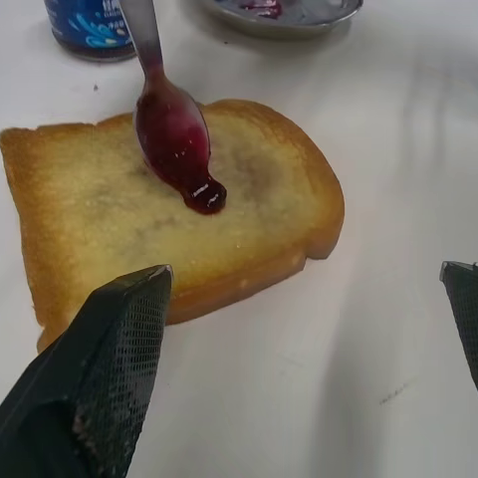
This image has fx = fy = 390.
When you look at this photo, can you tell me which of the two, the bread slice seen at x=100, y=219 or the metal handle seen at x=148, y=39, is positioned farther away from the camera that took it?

bread slice

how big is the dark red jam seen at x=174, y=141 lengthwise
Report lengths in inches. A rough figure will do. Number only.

2

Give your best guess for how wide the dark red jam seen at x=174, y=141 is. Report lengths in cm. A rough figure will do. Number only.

3

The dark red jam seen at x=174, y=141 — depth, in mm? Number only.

155

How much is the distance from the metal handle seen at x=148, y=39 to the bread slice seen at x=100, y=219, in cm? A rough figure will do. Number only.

7

